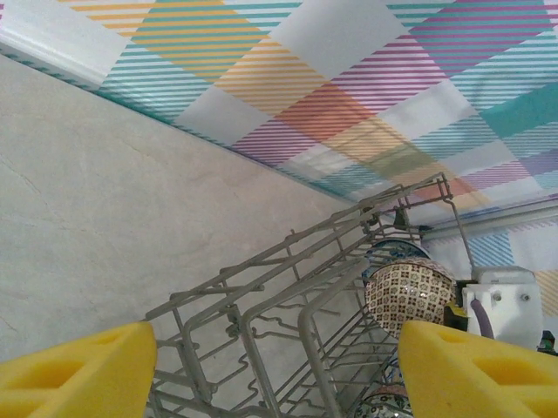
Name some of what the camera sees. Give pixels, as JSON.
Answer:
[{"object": "blue-white bowl", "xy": [396, 252]}]

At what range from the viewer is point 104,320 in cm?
30.5

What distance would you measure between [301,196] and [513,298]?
1.045 ft

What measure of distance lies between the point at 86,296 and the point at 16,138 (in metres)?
0.150

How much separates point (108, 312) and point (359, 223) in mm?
399

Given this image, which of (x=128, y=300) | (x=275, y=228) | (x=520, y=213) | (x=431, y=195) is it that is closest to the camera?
(x=128, y=300)

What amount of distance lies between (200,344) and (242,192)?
0.643ft

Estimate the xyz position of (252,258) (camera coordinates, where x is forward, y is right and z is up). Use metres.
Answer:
(0.440, -0.028, -0.062)

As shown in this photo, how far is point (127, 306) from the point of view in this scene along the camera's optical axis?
0.322 metres

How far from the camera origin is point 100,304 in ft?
1.006

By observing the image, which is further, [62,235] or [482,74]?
[482,74]

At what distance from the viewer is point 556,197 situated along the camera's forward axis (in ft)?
2.176

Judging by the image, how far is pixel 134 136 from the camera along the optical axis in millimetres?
370

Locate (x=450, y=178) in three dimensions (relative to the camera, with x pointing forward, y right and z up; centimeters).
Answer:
(58.3, 30.2, 5.5)

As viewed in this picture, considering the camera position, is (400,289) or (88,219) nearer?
(88,219)

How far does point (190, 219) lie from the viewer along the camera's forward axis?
392 millimetres

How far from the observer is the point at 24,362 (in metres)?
0.068

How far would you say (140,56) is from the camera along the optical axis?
0.322 m
